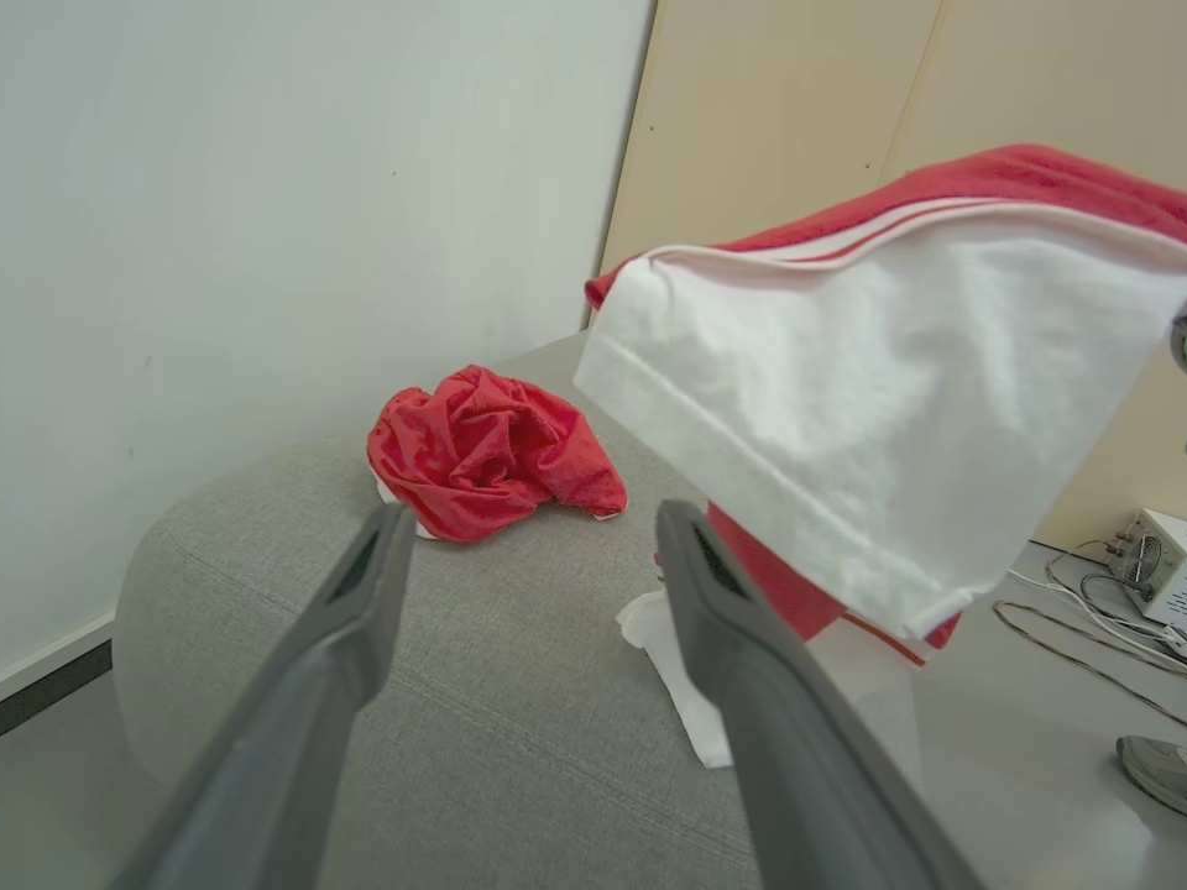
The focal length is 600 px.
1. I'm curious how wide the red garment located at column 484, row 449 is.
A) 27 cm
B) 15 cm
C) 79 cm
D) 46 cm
B)
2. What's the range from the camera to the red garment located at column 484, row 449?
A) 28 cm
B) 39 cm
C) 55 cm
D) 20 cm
B)
